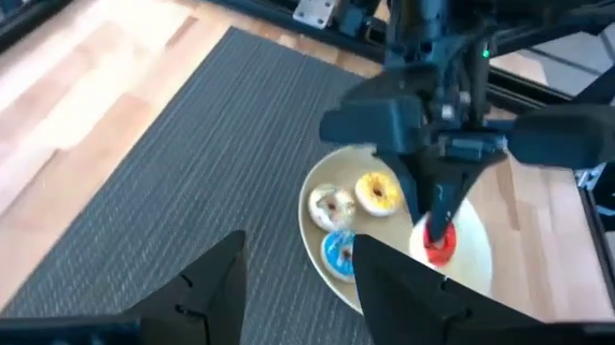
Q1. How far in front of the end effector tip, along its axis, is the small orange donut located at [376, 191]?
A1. 10.4 inches

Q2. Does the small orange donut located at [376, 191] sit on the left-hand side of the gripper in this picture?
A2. no

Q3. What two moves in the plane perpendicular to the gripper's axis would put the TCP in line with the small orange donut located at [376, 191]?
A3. right 4.0 inches; down 3.2 inches

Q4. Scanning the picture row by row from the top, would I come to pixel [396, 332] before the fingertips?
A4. no

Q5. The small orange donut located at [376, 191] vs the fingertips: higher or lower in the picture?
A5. higher

